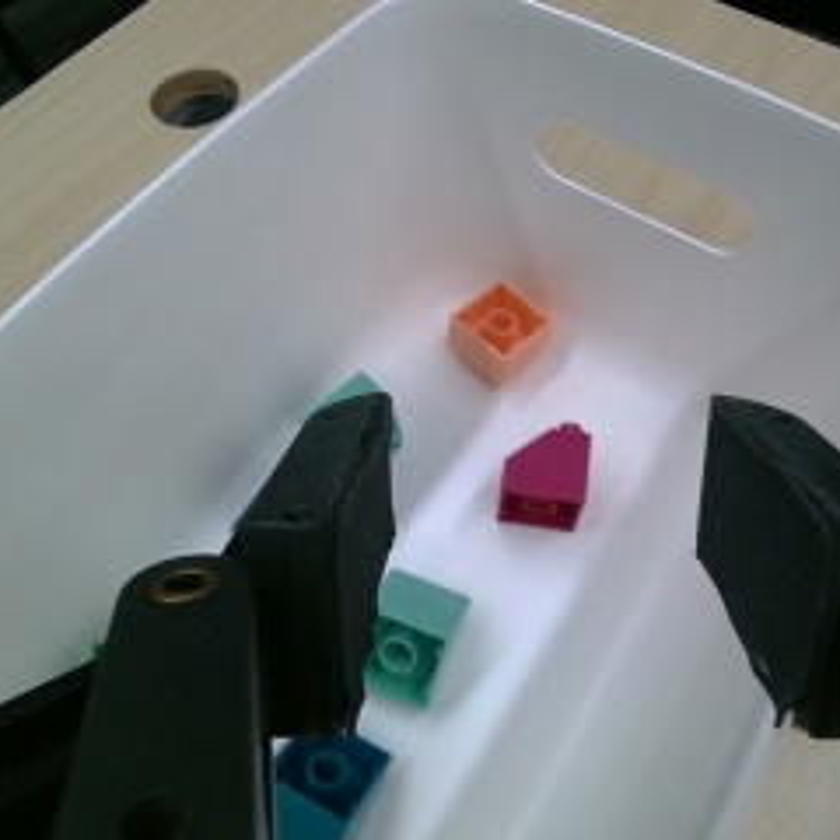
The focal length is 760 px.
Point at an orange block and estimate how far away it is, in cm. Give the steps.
Location: (498, 327)
Edges: (468, 363), (527, 303)
Span in the image = sqrt((527 - 468)**2 + (363 - 303)**2) = 84 px
Actual span ~ 3.7 cm
Distance from the camera = focal length * actual span / span in the image = 760 * 3.7 / 84 = 33.5 cm
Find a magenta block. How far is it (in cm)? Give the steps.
Location: (544, 470)
Edges: (539, 523), (552, 432)
Span in the image = sqrt((552 - 539)**2 + (523 - 432)**2) = 92 px
Actual span ~ 3.6 cm
Distance from the camera = focal length * actual span / span in the image = 760 * 3.6 / 92 = 29.7 cm
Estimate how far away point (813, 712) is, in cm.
7.8
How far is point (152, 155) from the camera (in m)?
0.406
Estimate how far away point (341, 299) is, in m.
0.295
